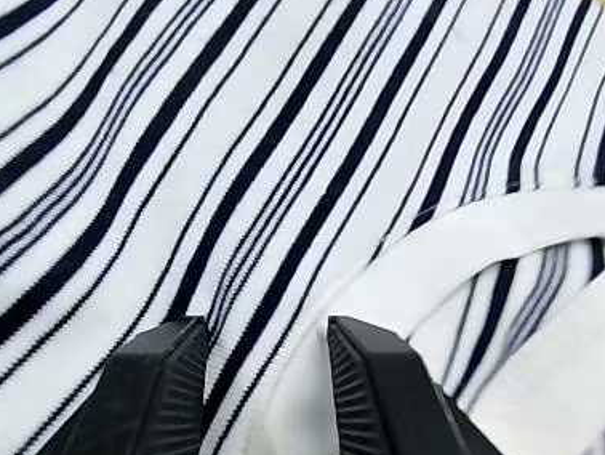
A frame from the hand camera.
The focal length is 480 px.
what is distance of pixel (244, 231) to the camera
The estimated depth of pixel (244, 231) from the camera is 11.2 cm.

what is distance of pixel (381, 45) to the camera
The estimated depth of pixel (381, 45) from the camera is 15.1 cm.

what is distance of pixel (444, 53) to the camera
The estimated depth of pixel (444, 53) from the camera is 15.8 cm.

